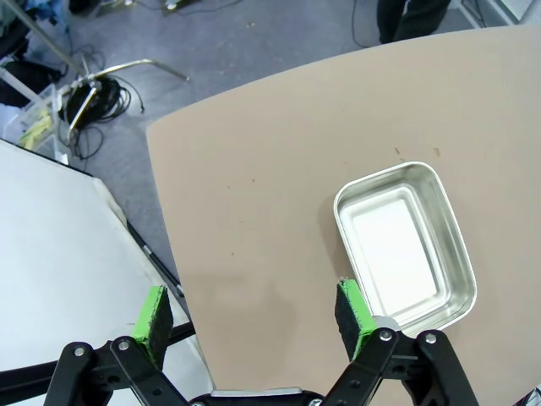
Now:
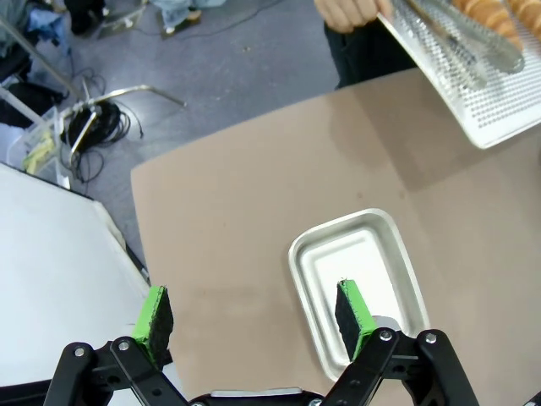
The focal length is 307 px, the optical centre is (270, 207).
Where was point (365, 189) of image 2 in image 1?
[402, 145]
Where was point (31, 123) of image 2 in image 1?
[28, 101]
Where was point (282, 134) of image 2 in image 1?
[314, 88]
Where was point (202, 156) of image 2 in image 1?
[227, 109]
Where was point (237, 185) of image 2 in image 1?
[267, 139]
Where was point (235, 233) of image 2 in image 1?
[266, 188]
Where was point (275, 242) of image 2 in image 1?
[310, 198]
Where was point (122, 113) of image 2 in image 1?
[122, 89]
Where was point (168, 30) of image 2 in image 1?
[170, 7]
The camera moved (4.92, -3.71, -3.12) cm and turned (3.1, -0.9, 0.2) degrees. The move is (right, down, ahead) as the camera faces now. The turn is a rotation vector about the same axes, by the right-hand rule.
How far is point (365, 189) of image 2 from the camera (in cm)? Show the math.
In image 1: (402, 145)
Lens distortion: too large to triangulate
Estimated depth ≈ 40.4 cm
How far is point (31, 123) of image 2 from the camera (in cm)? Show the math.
In image 1: (28, 101)
Lens distortion: too large to triangulate
Estimated depth ≈ 150.0 cm
